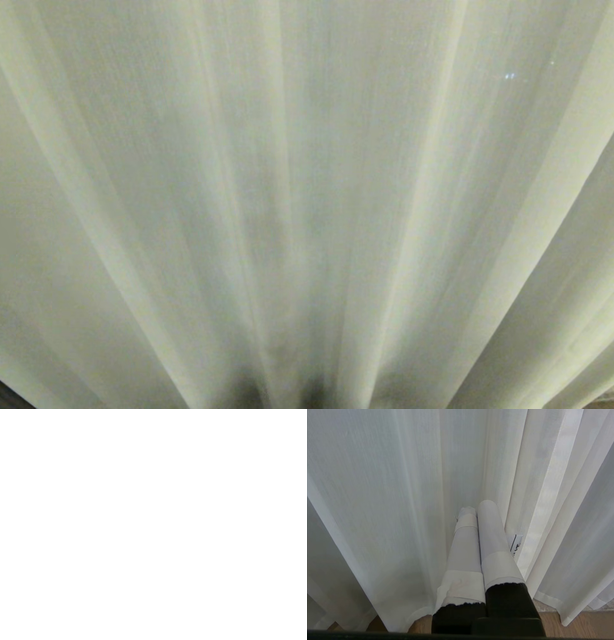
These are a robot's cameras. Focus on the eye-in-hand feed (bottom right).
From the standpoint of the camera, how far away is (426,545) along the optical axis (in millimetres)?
575

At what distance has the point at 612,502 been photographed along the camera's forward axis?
1.761ft

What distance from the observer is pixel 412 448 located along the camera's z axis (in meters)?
0.394

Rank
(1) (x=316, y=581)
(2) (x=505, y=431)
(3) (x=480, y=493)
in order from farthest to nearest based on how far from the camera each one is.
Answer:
(1) (x=316, y=581) > (3) (x=480, y=493) > (2) (x=505, y=431)

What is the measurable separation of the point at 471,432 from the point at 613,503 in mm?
438

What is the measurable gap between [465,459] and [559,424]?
0.168 meters

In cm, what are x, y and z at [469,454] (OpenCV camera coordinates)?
(1.8, -13.2, 39.1)

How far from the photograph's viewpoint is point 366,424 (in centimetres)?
35.5

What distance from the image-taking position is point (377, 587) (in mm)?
638

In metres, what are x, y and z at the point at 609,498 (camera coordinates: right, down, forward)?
(0.385, -0.067, 0.530)

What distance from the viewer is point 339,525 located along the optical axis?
45.6 cm

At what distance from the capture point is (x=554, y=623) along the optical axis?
0.886 metres

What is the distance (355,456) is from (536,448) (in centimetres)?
32.2

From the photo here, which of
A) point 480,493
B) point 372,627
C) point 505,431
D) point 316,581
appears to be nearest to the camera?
point 505,431

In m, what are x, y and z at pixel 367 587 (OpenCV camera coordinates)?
(-0.273, 0.183, 0.603)

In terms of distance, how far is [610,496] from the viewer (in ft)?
1.719

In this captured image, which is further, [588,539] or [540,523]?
[588,539]

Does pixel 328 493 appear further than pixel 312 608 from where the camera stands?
No

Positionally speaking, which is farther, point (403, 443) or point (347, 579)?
point (347, 579)

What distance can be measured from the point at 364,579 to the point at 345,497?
26.7 cm

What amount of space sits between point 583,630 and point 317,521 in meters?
1.048

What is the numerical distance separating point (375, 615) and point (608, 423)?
38.90 inches

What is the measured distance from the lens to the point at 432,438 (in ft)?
1.259
